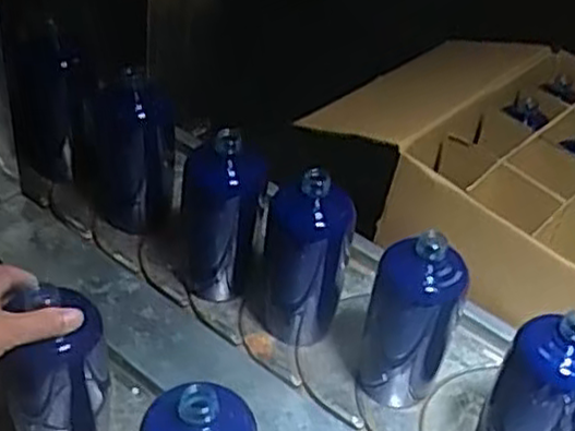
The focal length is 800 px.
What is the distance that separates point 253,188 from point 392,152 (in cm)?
16.9

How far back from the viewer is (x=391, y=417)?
75.8 centimetres

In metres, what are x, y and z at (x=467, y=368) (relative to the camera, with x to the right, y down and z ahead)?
(0.186, 0.158, 0.815)

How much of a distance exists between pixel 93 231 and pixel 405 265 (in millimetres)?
376

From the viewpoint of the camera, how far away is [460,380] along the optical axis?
2.637ft

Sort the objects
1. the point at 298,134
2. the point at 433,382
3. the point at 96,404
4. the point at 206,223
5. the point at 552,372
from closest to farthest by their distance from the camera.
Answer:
the point at 552,372
the point at 96,404
the point at 433,382
the point at 206,223
the point at 298,134

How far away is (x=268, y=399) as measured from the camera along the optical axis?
0.742 meters

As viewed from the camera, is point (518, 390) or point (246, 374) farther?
point (246, 374)

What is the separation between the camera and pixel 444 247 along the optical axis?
678 millimetres

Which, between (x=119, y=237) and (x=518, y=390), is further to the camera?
(x=119, y=237)

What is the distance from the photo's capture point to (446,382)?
79.9 centimetres

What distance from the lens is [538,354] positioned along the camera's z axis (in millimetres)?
653

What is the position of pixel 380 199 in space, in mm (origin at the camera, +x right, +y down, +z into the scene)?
(110, -19, 947)

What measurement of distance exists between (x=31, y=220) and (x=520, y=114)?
61.4 centimetres

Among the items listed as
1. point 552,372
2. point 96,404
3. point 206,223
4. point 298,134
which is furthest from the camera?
point 298,134

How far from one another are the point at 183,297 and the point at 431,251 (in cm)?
28.8

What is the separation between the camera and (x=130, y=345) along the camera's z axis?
76.3 cm

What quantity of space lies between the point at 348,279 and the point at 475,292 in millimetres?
141

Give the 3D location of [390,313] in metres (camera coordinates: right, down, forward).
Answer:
(0.097, 0.093, 0.751)

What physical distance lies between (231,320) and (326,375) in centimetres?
11.9

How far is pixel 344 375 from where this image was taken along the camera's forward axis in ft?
2.574

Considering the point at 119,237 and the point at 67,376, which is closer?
the point at 67,376

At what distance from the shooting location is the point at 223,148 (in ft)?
2.511
